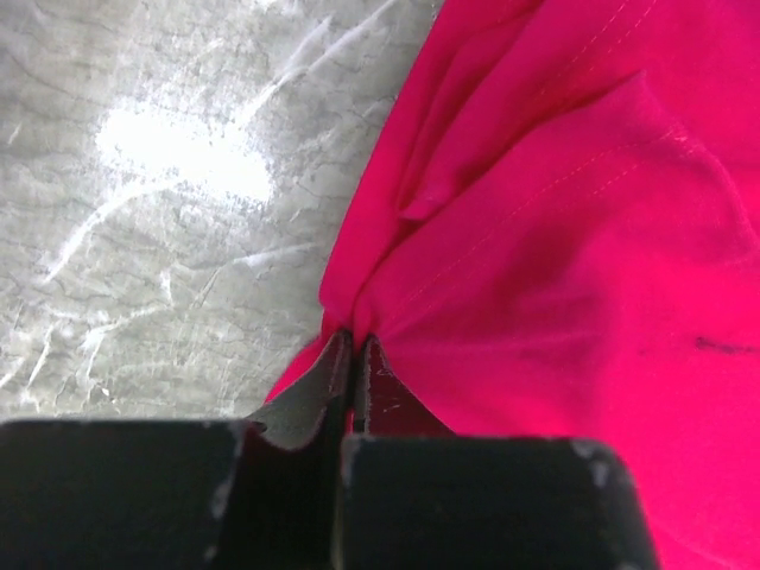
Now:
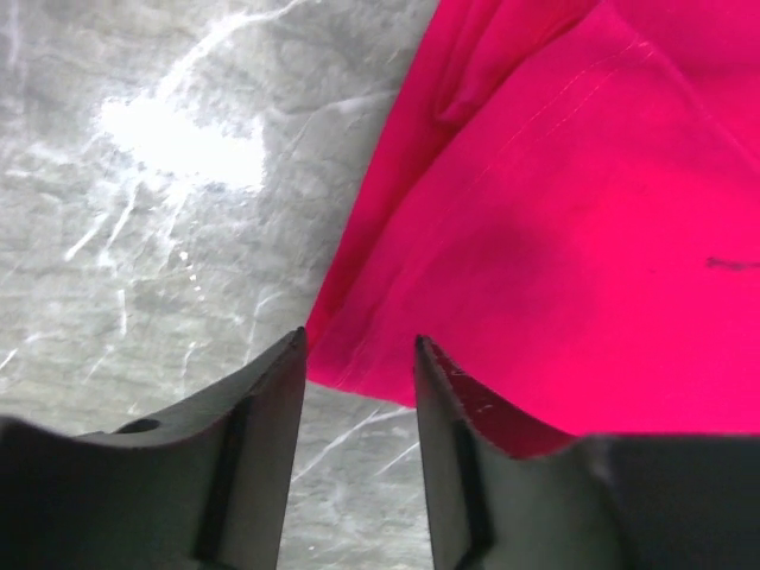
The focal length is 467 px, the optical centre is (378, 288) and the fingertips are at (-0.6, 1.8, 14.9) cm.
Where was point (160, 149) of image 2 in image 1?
[69, 302]
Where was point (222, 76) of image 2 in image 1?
[123, 238]
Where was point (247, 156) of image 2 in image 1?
[158, 306]
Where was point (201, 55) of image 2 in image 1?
[99, 220]
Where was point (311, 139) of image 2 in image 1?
[220, 290]
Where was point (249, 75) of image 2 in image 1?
[150, 236]
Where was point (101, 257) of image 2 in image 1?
[22, 394]
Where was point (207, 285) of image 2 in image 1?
[132, 416]
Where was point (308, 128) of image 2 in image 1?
[216, 281]
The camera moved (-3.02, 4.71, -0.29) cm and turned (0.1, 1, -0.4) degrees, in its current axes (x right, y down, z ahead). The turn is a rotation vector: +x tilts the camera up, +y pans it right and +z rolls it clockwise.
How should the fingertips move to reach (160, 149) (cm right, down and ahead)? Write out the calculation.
In image 1: (69, 302)
Lens distortion: small
With the camera's turn undone = (69, 302) rotated by (-0.1, -1, 0.4) degrees = (57, 301)
Disparity in y = 301 - 149 = 152 px
Pixels from centre = 301 - 288 = 13 px
Depth = (focal length · move down - pixels from centre · move ahead) / disparity = (467 · 4.71 - 13 · (-0.29)) / 152 = (2199.57 - (-3.77)) / 152 = 2203.34 / 152 = 14.5 cm
Right of the camera = (x - centre x) · depth / focal length = (160 - 378) · 14.5 / 467 = -6.8 cm
Down from the camera = (y - centre y) · depth / focal length = (149 - 288) · 14.5 / 467 = -4.3 cm
From the fingertips = (right, down, depth) - fingertips = (-6.8, -4.3, 14.5) - (-0.6, 1.8, 14.9) = (-6.2, -6.1, -0.4) cm
Would the fingertips close on that exact spot? no
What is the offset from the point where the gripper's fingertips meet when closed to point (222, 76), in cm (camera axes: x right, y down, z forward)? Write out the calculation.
In image 1: (123, 238)
Lens distortion: small
With the camera's turn undone = (123, 238) rotated by (-0.1, -1, 0.4) degrees = (113, 237)
Disparity in y = 237 - 76 = 161 px
Pixels from centre = 237 - 288 = -51 px
Depth = (focal length · move down - pixels from centre · move ahead) / disparity = (467 · 4.71 - (-51) · (-0.29)) / 161 = (2199.57 - 14.79) / 161 = 2184.78 / 161 = 13.6 cm
Right of the camera = (x - centre x) · depth / focal length = (222 - 378) · 13.6 / 467 = -4.5 cm
Down from the camera = (y - centre y) · depth / focal length = (76 - 288) · 13.6 / 467 = -6.2 cm
From the fingertips = (right, down, depth) - fingertips = (-4.5, -6.2, 13.6) - (-0.6, 1.8, 14.9) = (-3.9, -8.0, -1.3) cm
Would the fingertips close on that exact spot? no
